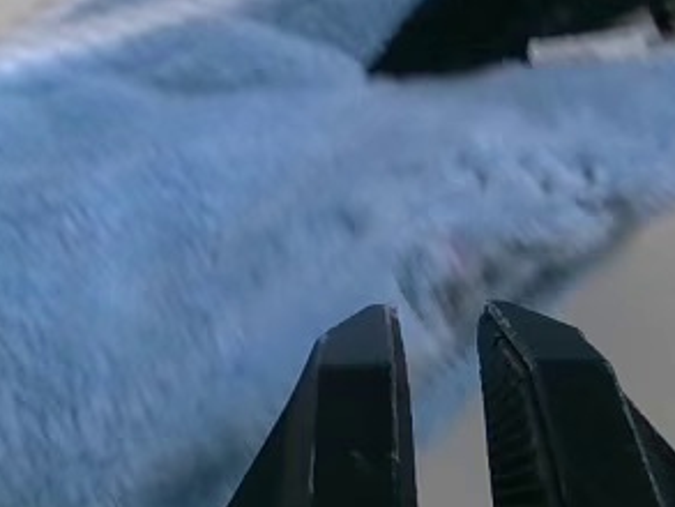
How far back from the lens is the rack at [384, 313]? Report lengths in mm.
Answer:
Rack not found
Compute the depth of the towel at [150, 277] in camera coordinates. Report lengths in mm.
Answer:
139 mm
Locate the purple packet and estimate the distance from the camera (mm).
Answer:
No purple packet in this image
